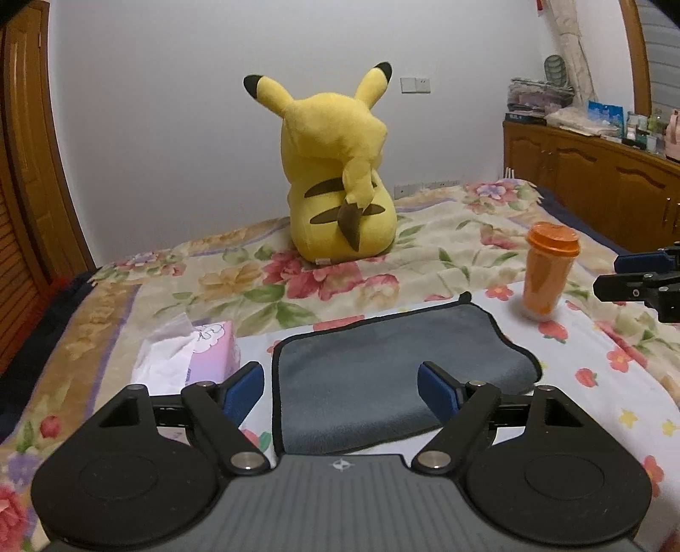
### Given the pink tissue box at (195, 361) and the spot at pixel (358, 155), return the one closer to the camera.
pink tissue box at (195, 361)

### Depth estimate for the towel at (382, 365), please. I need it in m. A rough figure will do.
0.37

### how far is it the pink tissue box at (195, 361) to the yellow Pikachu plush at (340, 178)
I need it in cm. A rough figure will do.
44

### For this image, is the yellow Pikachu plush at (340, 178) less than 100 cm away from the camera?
yes

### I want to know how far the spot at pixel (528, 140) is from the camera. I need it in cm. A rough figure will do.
141

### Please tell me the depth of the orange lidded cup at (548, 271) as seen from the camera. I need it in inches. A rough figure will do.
14

